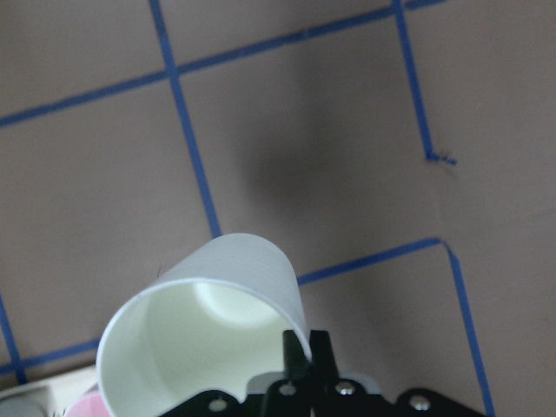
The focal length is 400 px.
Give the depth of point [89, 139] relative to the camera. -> 41.0 cm
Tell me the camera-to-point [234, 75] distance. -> 40.7 cm
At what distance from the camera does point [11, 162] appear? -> 41.0 cm
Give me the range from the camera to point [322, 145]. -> 42.1 cm
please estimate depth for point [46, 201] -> 41.7 cm
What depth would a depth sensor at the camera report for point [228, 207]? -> 42.6 cm
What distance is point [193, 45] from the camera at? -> 40.1 cm
